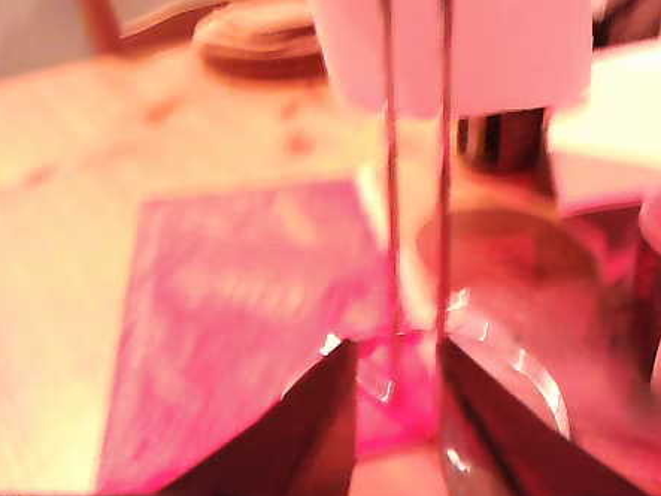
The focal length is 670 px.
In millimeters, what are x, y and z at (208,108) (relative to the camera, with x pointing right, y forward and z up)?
(-119, 665, 136)

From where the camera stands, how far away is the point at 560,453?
87mm

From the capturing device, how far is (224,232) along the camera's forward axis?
47.2 cm

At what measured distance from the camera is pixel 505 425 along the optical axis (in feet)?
0.311

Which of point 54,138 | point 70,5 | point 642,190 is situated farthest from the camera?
point 70,5

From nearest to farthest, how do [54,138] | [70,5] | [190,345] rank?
1. [190,345]
2. [54,138]
3. [70,5]

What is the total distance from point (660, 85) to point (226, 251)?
313 mm

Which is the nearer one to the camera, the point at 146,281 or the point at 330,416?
the point at 330,416

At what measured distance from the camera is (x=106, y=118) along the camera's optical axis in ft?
2.157

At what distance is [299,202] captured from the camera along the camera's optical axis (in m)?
0.499

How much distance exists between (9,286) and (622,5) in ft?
1.872

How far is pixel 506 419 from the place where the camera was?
96 millimetres

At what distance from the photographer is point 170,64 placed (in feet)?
2.567

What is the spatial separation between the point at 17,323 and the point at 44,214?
0.414 ft

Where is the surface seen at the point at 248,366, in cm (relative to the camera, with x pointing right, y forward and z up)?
(-4.2, 36.0, -6.2)

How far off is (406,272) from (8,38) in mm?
1802

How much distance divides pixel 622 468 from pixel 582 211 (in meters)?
0.134

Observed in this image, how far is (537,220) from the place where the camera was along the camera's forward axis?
1.499ft

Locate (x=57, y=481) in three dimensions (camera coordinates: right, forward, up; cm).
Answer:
(-11.9, 31.2, -10.2)

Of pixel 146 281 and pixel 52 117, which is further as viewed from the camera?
pixel 52 117

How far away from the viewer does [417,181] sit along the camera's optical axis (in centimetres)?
51.4

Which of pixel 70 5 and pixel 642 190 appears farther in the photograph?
pixel 70 5

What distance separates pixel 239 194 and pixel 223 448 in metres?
0.431
